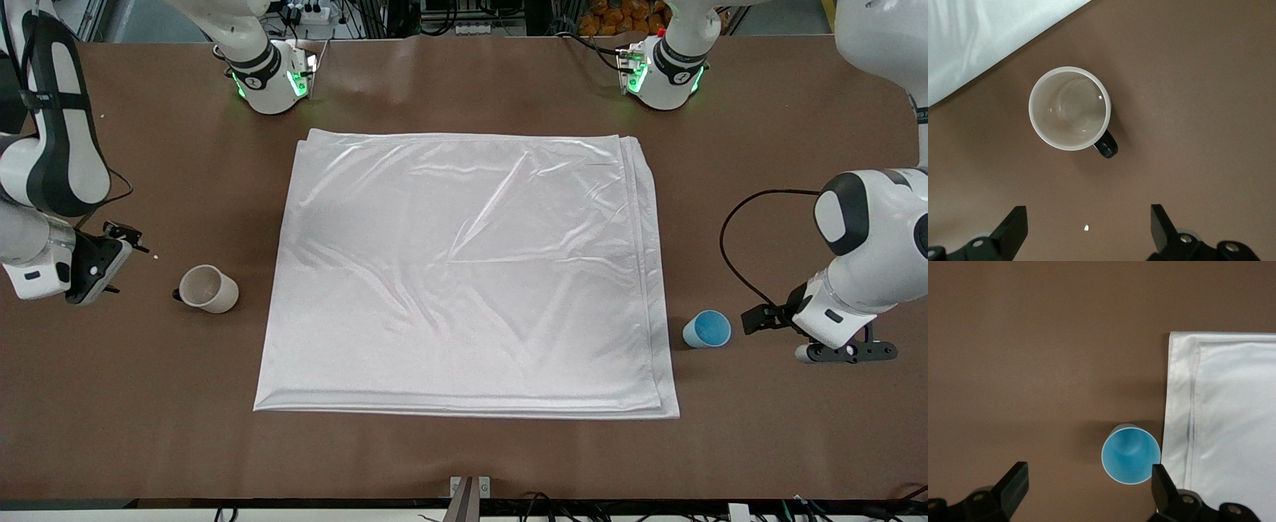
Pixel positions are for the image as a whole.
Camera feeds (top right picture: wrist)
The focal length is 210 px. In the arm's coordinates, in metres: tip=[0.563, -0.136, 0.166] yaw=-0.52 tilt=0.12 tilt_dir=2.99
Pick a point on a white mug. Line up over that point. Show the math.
White mug: pixel (1070, 108)
Spot straight below the gripper: (1107, 152)
Offset right in the image ≈ -0.056 m
Offset up in the image ≈ 0.070 m
Image right, in the arm's axes = (cos(yaw), sin(yaw)) = (cos(-0.52), sin(-0.52)) = (0.868, -0.497)
Image up, in the arm's axes = (-sin(yaw), cos(yaw)) = (0.497, 0.868)
Move = offset right · image right + offset up · image up = -0.056 · (0.868, -0.497) + 0.070 · (0.497, 0.868) = (-0.014, 0.089) m
New position = tip + move = (0.563, -0.136) + (-0.014, 0.089) = (0.549, -0.047) m
Length of the move = √((-0.014)² + 0.089²) = 0.090 m
Lined up before moving (within 0.02 m)? 0.090 ≥ 0.02, so no
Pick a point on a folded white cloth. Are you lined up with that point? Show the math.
Folded white cloth: pixel (983, 38)
Spot straight below the gripper: (1107, 152)
Offset right in the image ≈ -0.191 m
Offset up in the image ≈ 0.179 m
Image right, in the arm's axes = (cos(yaw), sin(yaw)) = (cos(-0.52), sin(-0.52)) = (0.868, -0.497)
Image up, in the arm's axes = (-sin(yaw), cos(yaw)) = (0.497, 0.868)
Move = offset right · image right + offset up · image up = -0.191 · (0.868, -0.497) + 0.179 · (0.497, 0.868) = (-0.077, 0.250) m
New position = tip + move = (0.563, -0.136) + (-0.077, 0.250) = (0.486, 0.114) m
Length of the move = √((-0.077)² + 0.250²) = 0.262 m
Lined up (within 0.02 m)? 0.262 ≥ 0.02, so no
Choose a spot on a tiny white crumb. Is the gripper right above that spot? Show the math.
Tiny white crumb: pixel (1086, 227)
Spot straight below the gripper: (1107, 152)
Offset right in the image ≈ -0.035 m
Offset up in the image ≈ -0.127 m
Image right, in the arm's axes = (cos(yaw), sin(yaw)) = (cos(-0.52), sin(-0.52)) = (0.868, -0.497)
Image up, in the arm's axes = (-sin(yaw), cos(yaw)) = (0.497, 0.868)
Move = offset right · image right + offset up · image up = -0.035 · (0.868, -0.497) + (-0.127) · (0.497, 0.868) = (-0.093, -0.093) m
New position = tip + move = (0.563, -0.136) + (-0.093, -0.093) = (0.470, -0.229) m
Length of the move = √((-0.093)² + (-0.093)²) = 0.132 m
Lined up (within 0.02 m)? 0.132 ≥ 0.02, so no
